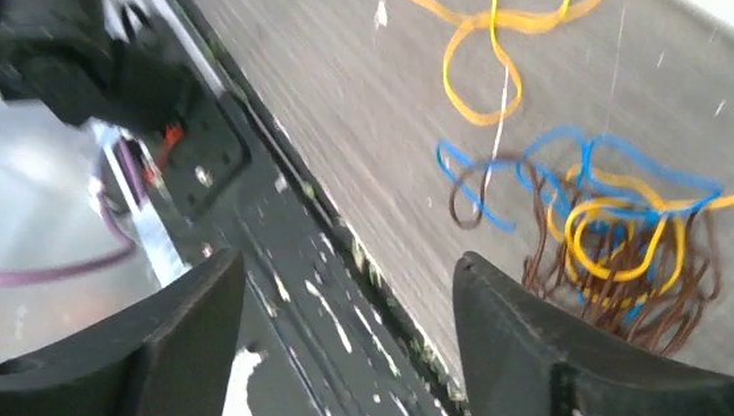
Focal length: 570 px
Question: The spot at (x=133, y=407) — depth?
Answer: Around 77 mm

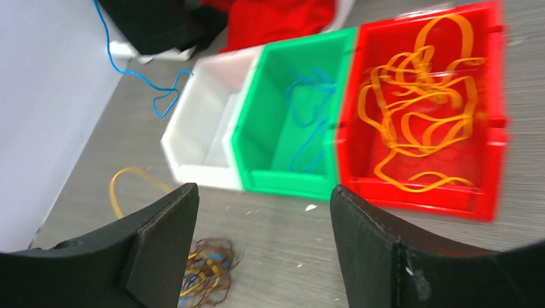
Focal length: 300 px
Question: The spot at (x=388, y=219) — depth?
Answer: Around 98 mm

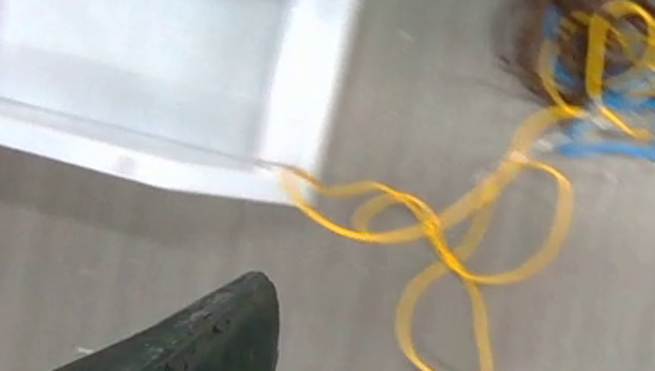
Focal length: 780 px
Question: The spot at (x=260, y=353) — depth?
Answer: Around 142 mm

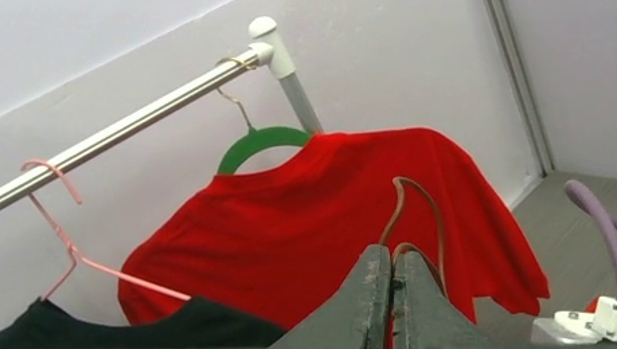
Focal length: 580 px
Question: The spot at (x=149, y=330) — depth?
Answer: Around 550 mm

